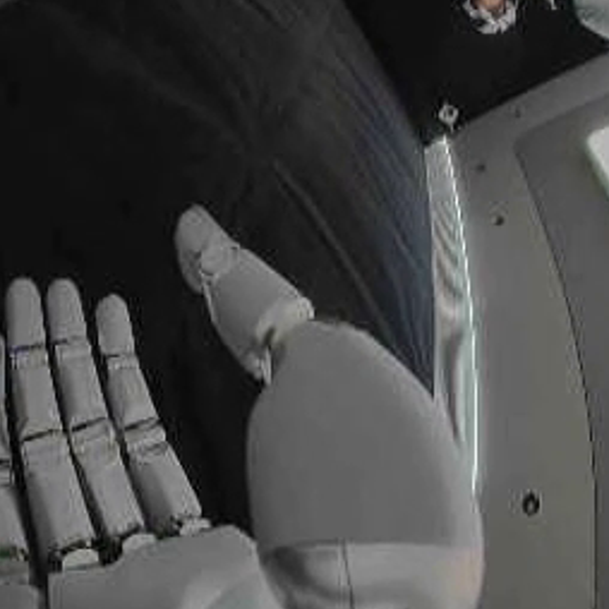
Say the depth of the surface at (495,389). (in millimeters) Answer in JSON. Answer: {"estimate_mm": 1514}
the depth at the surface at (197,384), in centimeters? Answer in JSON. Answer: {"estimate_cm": 60.0}
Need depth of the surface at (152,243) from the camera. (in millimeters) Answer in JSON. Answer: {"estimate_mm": 576}
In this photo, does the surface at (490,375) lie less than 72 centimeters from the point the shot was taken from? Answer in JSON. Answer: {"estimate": false}
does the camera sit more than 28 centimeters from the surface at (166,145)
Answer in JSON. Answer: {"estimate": true}
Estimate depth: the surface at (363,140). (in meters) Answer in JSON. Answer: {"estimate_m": 1.596}
